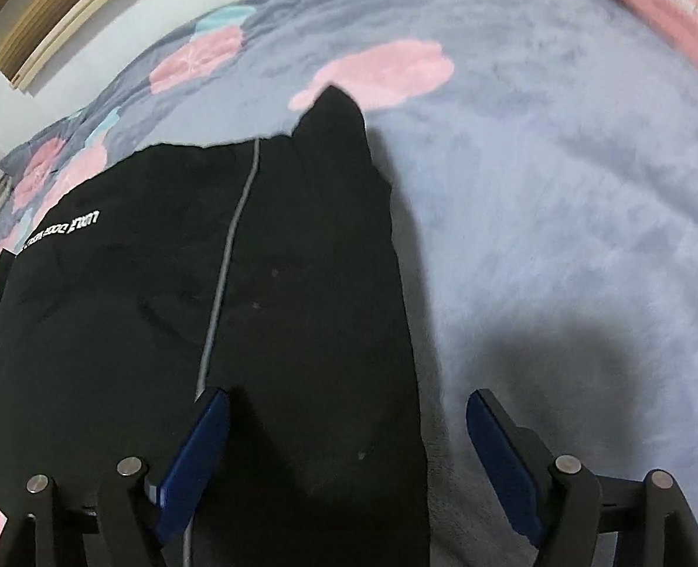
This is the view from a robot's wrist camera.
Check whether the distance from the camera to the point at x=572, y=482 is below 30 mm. No
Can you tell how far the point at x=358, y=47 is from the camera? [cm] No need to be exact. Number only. 33
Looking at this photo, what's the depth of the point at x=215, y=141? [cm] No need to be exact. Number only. 33
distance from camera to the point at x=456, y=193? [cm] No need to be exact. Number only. 20
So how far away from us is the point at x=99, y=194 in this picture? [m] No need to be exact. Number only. 0.20
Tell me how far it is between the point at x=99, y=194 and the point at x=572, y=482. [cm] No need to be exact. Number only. 29
